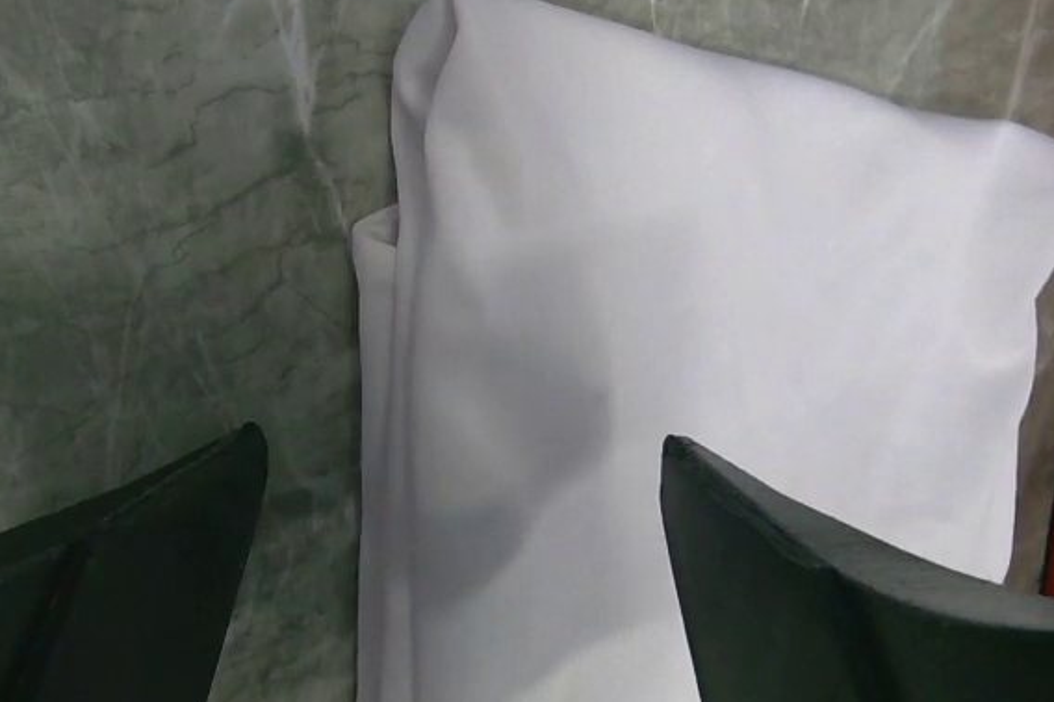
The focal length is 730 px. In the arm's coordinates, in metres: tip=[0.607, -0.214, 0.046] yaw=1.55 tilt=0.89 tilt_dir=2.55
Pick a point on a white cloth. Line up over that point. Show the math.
White cloth: at (652, 236)
Going straight down, the gripper lands at: (441, 439)
Gap right in the image: about 0.056 m
Gap up in the image: about 0.043 m
Image right, in the arm's axes = (cos(yaw), sin(yaw)) = (cos(1.55), sin(1.55)) = (0.021, 1.000)
Image up, in the arm's axes = (-sin(yaw), cos(yaw)) = (-1.000, 0.021)
Move = gap right * image right + gap up * image up = 0.056 * (0.021, 1.000) + 0.043 * (-1.000, 0.021) = (-0.042, 0.057) m
New position = tip + move = (0.607, -0.214) + (-0.042, 0.057) = (0.565, -0.157) m
Distance to move = sqrt((-0.042)^2 + 0.057^2) = 0.071 m
Lined up to begin with (within 0.02 m)? 0.071 >= 0.02, so no
